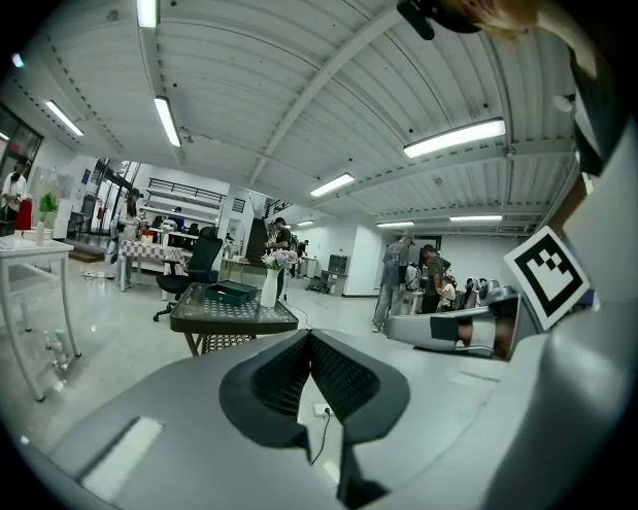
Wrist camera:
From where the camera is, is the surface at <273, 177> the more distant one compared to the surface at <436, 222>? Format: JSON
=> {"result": false}
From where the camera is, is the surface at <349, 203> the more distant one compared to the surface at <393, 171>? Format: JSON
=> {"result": true}
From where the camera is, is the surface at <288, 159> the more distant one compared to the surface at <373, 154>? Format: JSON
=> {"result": true}
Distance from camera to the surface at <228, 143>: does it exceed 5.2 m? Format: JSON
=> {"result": false}
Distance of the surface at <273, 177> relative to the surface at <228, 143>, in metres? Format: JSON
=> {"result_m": 1.50}
